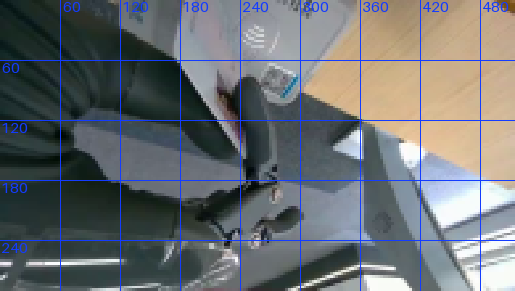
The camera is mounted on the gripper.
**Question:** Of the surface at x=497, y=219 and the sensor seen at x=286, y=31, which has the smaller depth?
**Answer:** sensor seen at x=286, y=31

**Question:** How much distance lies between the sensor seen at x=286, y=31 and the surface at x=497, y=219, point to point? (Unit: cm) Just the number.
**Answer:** 367

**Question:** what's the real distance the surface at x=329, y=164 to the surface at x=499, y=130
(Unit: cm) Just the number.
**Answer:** 154

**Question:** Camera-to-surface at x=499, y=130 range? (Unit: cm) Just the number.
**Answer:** 30

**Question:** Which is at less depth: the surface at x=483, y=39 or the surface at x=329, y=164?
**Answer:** surface at x=483, y=39

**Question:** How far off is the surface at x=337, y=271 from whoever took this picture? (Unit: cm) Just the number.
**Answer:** 336

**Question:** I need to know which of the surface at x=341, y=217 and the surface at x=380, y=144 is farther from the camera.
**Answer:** surface at x=341, y=217

